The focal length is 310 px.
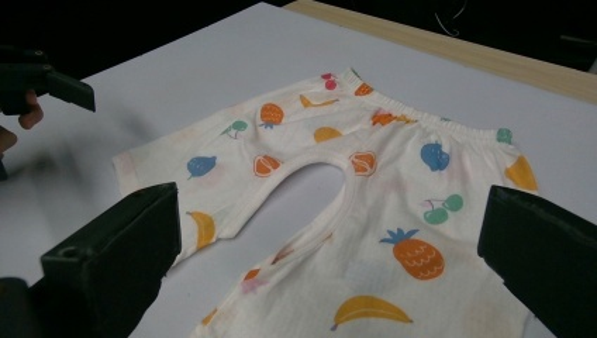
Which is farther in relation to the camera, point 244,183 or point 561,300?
point 244,183

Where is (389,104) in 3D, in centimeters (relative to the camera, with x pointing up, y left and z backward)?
(6.4, -9.2, -30.8)

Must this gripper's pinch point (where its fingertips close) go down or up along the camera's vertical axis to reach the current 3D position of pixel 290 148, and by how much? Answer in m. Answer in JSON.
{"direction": "up", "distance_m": 0.026}

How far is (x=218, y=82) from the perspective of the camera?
1.318 ft

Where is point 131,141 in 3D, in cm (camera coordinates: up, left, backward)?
(3.0, 18.5, -33.9)

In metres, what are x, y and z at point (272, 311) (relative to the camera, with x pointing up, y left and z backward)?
(-0.090, 0.016, -0.192)

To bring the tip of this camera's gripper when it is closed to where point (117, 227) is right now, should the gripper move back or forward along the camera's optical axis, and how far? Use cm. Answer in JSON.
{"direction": "back", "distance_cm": 5.0}

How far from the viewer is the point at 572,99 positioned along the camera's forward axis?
29.5 cm

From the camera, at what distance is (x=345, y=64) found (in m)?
0.392

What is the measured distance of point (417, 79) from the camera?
349mm

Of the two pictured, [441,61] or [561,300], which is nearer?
[561,300]

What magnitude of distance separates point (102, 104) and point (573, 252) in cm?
47.5

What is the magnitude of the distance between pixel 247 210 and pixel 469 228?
16.5 cm

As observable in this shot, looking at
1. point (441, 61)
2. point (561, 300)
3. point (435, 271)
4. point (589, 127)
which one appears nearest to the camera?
point (561, 300)

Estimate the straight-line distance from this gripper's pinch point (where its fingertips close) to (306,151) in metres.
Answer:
0.166

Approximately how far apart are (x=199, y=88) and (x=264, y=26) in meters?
0.186

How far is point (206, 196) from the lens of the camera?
0.874 feet

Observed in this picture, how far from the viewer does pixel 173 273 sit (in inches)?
8.76

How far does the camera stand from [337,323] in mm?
185

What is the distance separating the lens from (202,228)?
0.788ft

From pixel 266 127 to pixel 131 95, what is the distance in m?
0.220

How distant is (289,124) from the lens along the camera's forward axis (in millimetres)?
313

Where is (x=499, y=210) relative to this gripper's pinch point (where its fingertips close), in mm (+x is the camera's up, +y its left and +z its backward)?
(-5, -45, 32)

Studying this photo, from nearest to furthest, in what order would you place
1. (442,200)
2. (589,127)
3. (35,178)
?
(442,200), (589,127), (35,178)

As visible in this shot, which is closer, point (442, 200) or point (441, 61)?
point (442, 200)

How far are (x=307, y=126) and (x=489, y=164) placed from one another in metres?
0.161

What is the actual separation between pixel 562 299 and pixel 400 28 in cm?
50.6
